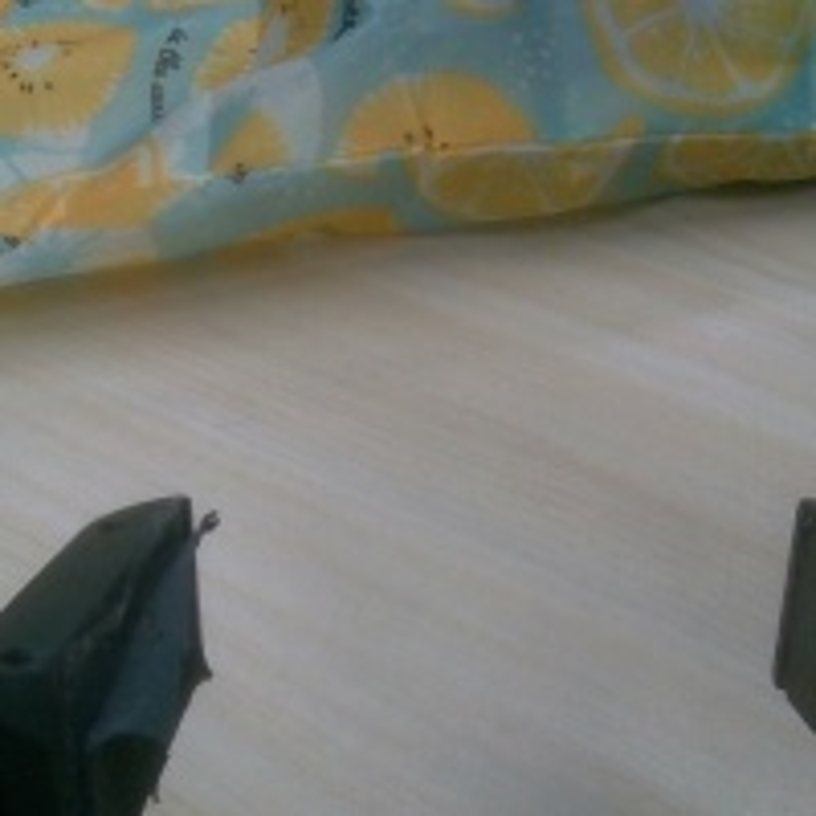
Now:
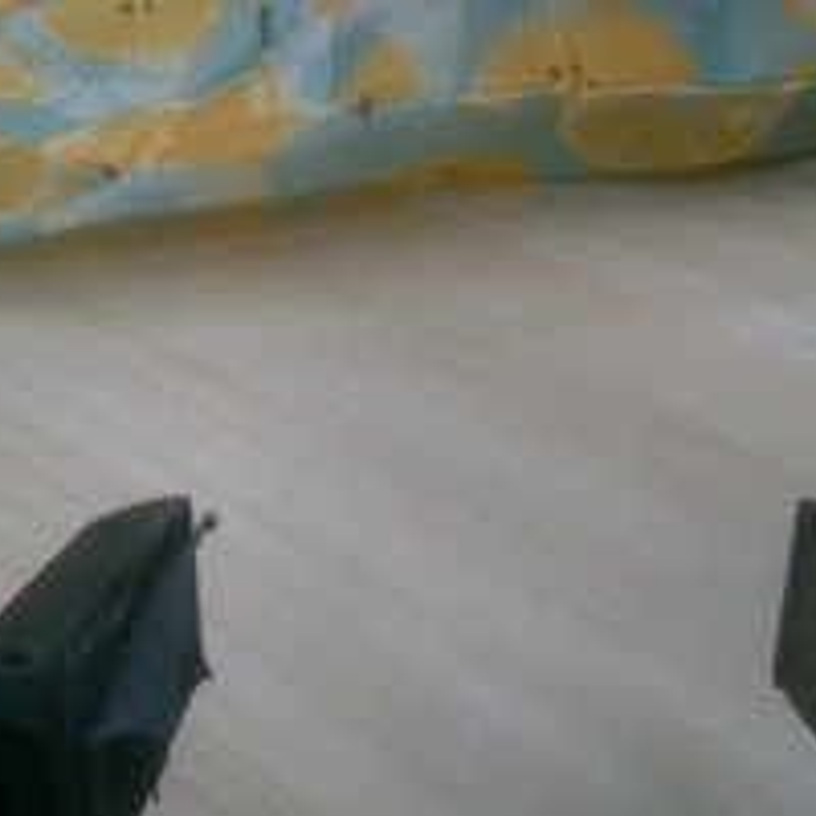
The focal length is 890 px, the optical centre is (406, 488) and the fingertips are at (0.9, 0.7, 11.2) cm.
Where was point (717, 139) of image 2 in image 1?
[563, 191]
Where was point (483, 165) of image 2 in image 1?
[356, 221]
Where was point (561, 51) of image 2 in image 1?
[413, 118]
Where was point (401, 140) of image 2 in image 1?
[275, 202]
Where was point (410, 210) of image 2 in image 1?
[293, 263]
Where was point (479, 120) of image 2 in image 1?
[345, 182]
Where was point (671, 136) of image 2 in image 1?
[521, 190]
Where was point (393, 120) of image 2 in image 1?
[266, 184]
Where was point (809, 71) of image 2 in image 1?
[637, 129]
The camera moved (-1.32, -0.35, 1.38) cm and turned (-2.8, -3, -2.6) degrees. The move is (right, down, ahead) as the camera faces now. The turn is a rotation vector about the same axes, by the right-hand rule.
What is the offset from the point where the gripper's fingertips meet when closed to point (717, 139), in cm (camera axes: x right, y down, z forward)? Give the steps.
In image 1: (563, 191)
Lens distortion: small
Corrected for the turn = (563, 191) rotated by (2.8, 3, 2.6) degrees = (630, 147)
Disparity in x = 630 − 717 = -87 px
Pixels from centre = 630 − 406 = 224 px
Depth = (focal length × move right − pixels from centre × move ahead) / disparity = (890 × (-1.32) − 224 × 1.38) / (-87) = (-1174.8 − 309.12) / (-87) = -1483.92 / (-87) = 17.1 cm
Right of the camera = (x − centre x) × depth / focal length = (717 − 406) × 17.1 / 890 = 6.0 cm
Down from the camera = (y − centre y) × depth / focal length = (139 − 488) × 17.1 / 890 = -6.7 cm
From the fingertips = (right, down, depth) − fingertips = (6.0, -6.7, 17.1) − (0.9, 0.7, 11.2) = (5.1, -7.4, 5.9) cm
Between the fingers? no
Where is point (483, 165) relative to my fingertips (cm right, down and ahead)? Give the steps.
In image 1: (356, 221)
Lens distortion: small
Corrected for the turn = (356, 221) rotated by (2.8, 3, 2.6) degrees = (416, 172)
Disparity in x = 416 − 483 = -67 px
Pixels from centre = 416 − 406 = 10 px
Depth = (focal length × move right − pixels from centre × move ahead) / disparity = (890 × (-1.32) − 10 × 1.38) / (-67) = (-1174.8 − 13.8) / (-67) = -1188.6 / (-67) = 17.7 cm
Right of the camera = (x − centre x) × depth / focal length = (483 − 406) × 17.7 / 890 = 1.5 cm
Down from the camera = (y − centre y) × depth / focal length = (165 − 488) × 17.7 / 890 = -6.4 cm
From the fingertips = (right, down, depth) − fingertips = (1.5, -6.4, 17.7) − (0.9, 0.7, 11.2) = (0.6, -7.1, 6.5) cm
Between the fingers? no
